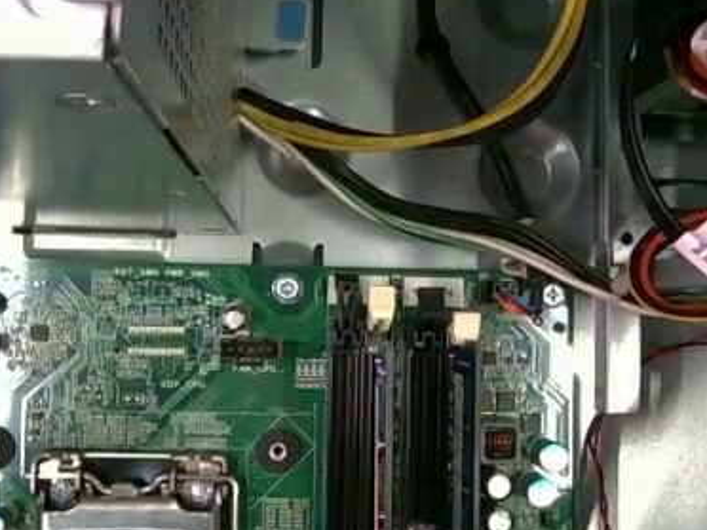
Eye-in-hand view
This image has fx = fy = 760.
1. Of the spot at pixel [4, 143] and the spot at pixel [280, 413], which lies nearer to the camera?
The spot at pixel [4, 143]
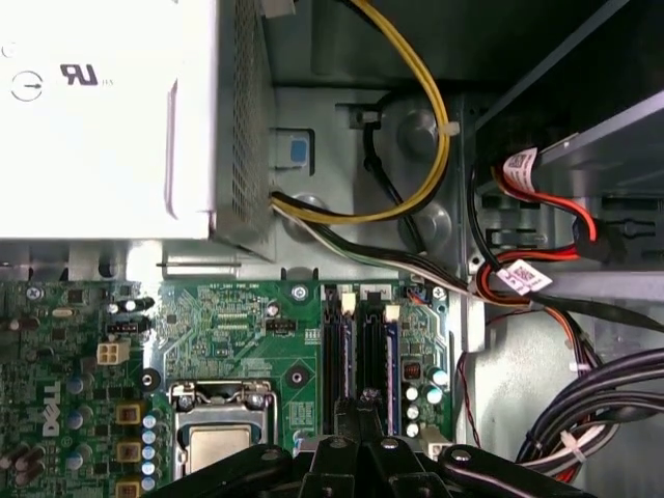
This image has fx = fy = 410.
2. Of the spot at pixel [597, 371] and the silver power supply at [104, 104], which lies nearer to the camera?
The silver power supply at [104, 104]
